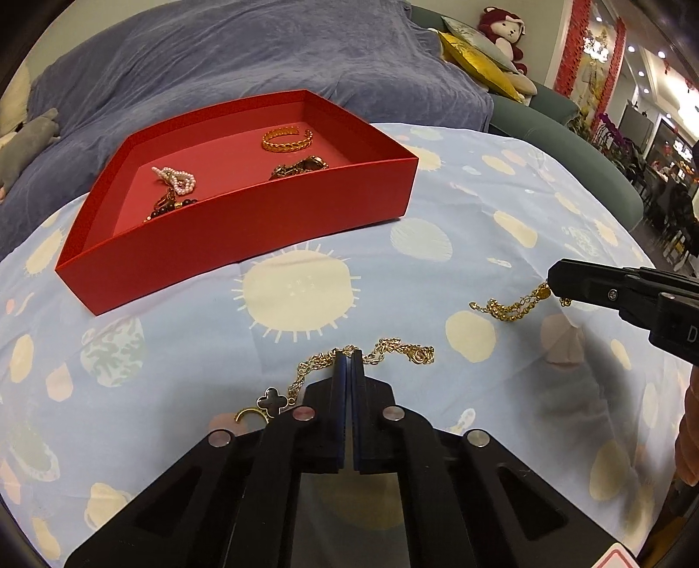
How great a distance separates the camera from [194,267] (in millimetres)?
141

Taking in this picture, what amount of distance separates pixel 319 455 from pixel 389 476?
0.052 metres

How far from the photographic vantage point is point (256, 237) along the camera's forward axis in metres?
0.149

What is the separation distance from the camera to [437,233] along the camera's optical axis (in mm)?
195

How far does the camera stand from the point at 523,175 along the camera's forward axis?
305 mm

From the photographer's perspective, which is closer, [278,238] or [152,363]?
[152,363]

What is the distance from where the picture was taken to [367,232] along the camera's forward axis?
0.183m

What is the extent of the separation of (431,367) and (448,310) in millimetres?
39

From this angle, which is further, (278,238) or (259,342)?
(278,238)

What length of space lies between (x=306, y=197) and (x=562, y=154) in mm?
1004

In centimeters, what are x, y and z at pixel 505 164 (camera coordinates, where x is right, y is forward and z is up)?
(22.5, 31.6, 18.9)

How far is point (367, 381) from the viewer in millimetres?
96

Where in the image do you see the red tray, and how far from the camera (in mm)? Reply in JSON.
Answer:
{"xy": [244, 226], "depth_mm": 139}

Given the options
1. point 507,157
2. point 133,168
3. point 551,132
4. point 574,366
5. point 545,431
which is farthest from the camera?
point 551,132

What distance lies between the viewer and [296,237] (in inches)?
6.48

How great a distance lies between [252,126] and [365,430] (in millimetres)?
354

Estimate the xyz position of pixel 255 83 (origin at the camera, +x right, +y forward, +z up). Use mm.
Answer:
(-259, 538, 571)

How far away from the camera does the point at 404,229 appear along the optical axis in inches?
7.56
